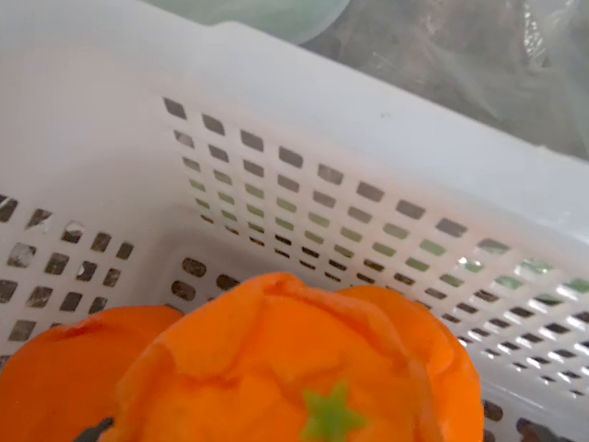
Check whether the distance from the camera to pixel (125, 67) is below 15 centimetres. True or false?
Answer: True
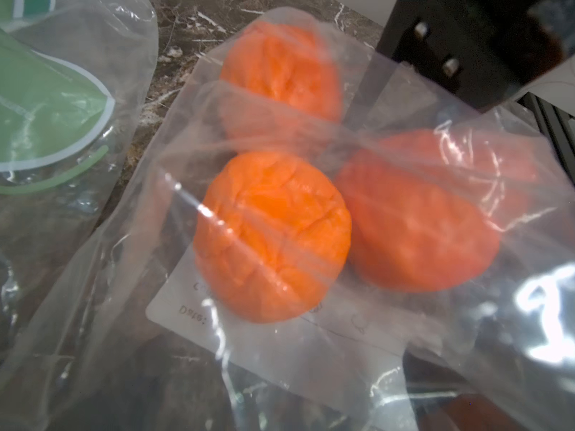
Check whether the distance from the camera to pixel (79, 280) is below 20 centimetres. True or false?
Answer: True
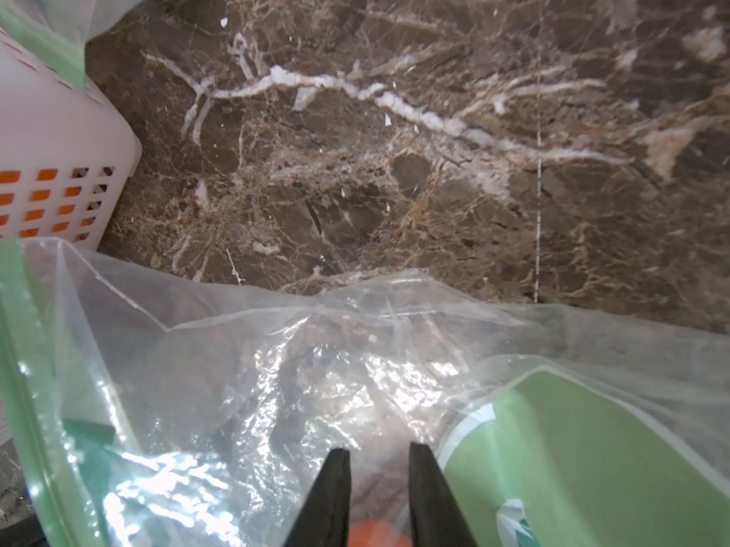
Check whether the distance from the camera to pixel (273, 196) is below 10 centimetres. True or false?
Answer: False
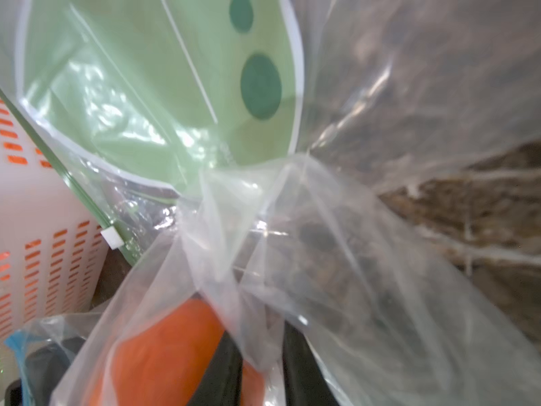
Check whether the distance from the camera to pixel (374, 209) is below 20 centimetres. True or false?
Answer: True
